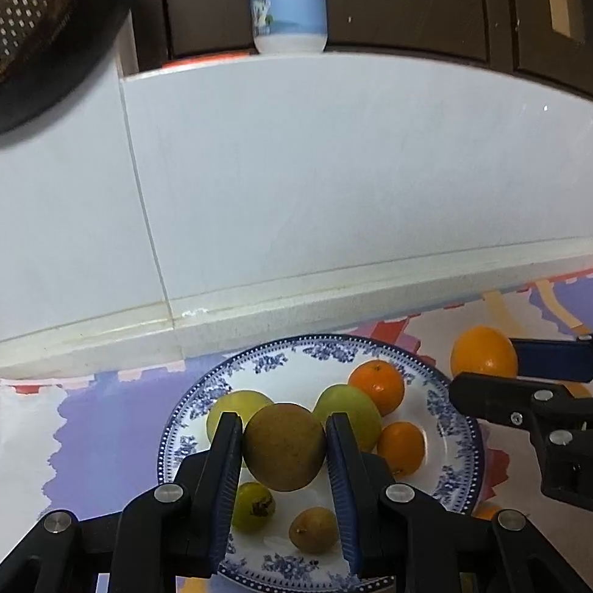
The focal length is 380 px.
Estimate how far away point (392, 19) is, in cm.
25.9
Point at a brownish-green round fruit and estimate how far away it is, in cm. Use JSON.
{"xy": [282, 435], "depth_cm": 10.8}
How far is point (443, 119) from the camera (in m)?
0.263
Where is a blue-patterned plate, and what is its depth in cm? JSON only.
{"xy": [292, 369], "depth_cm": 30.5}
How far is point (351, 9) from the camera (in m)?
0.250
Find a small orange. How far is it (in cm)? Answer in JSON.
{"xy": [482, 350], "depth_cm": 14.3}
